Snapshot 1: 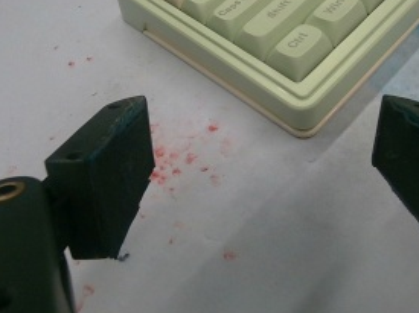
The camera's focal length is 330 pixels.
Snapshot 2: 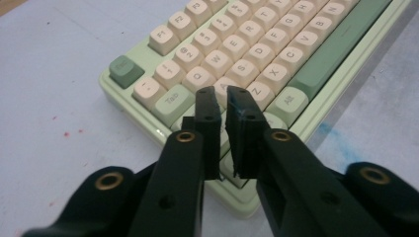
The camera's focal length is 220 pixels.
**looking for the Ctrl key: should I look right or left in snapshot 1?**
right

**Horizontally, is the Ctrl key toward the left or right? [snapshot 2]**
left

